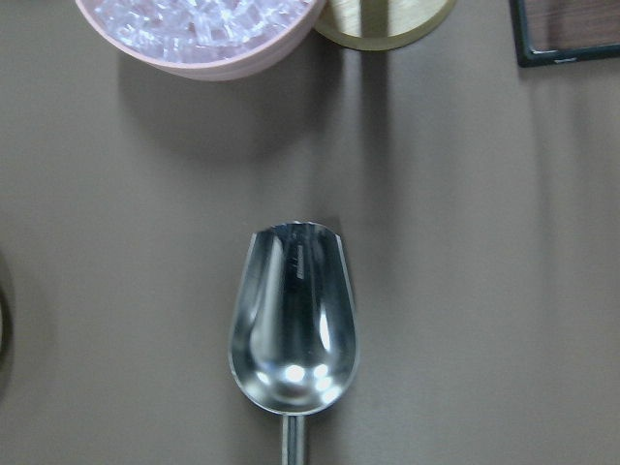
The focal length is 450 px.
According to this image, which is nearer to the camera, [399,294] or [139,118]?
[399,294]

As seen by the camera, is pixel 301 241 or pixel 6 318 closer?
pixel 301 241

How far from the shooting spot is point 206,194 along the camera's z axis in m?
0.373

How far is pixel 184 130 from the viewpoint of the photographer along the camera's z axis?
38.0 centimetres

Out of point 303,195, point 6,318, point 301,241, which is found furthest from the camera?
point 6,318

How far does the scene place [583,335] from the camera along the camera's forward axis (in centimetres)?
32.8

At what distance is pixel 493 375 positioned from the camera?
0.333 meters

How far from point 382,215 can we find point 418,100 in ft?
0.318

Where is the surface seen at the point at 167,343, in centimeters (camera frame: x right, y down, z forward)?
(-11.8, 9.2, 36.6)

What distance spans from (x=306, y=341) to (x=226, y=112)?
0.653 ft

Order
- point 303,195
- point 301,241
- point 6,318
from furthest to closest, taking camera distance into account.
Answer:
point 6,318 > point 303,195 > point 301,241

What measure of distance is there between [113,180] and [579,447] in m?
0.420

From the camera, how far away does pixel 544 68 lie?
13.68 inches

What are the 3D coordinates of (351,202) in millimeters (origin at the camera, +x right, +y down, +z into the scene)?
(32, -22, 356)

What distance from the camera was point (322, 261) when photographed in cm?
33.1

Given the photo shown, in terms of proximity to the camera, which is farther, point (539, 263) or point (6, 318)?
point (6, 318)

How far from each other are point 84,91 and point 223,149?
0.140 m

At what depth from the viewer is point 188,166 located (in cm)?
37.7

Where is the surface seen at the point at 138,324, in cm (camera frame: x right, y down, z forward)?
(-14.3, 7.7, 37.1)

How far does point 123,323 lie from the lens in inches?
14.66

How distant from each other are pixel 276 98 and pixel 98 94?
16.0cm

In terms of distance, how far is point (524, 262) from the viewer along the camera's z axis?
33.7 centimetres

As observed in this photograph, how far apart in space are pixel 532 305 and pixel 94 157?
377 millimetres
